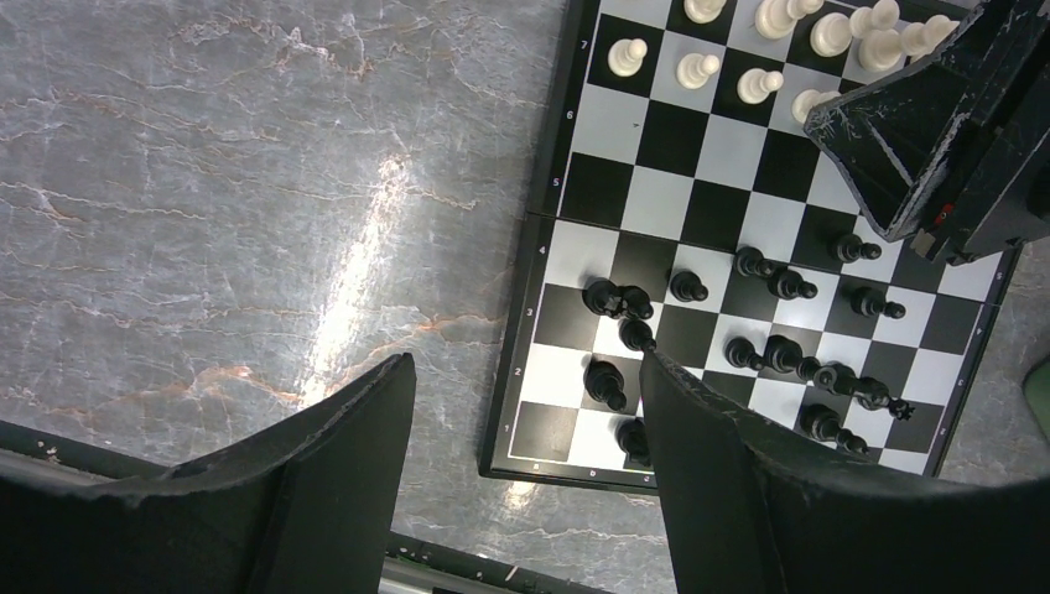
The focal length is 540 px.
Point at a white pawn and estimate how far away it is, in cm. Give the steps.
Pixel: (759, 83)
Endpoints: (737, 86), (781, 86)
Size in the image = 781 − 737 = 44 px
True size ≈ 2.0 cm
Distance = focal length × true size / size in the image = 540 × 2.0 / 44 = 24.5 cm
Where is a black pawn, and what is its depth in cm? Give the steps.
Pixel: (603, 378)
Endpoints: (605, 361), (605, 402)
Size in the image = 402 − 361 = 41 px
True size ≈ 2.1 cm
Distance = focal length × true size / size in the image = 540 × 2.1 / 41 = 27.7 cm
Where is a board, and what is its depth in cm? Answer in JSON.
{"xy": [684, 176], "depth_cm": 26.5}
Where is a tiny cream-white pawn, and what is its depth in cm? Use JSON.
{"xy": [628, 50], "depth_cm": 24.2}
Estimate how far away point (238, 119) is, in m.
0.248
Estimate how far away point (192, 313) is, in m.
0.264
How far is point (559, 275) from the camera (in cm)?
26.8
